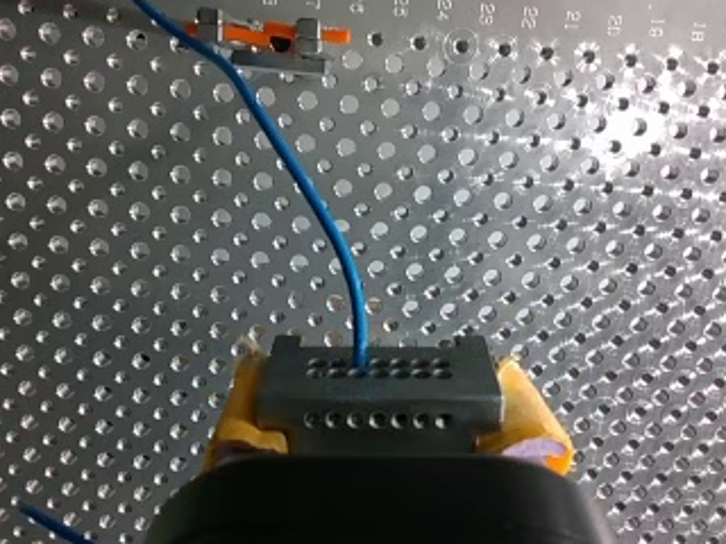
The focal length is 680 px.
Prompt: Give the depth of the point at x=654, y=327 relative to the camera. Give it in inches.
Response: About 14.2 inches from the camera.

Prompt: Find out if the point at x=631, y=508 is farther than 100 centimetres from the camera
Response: No

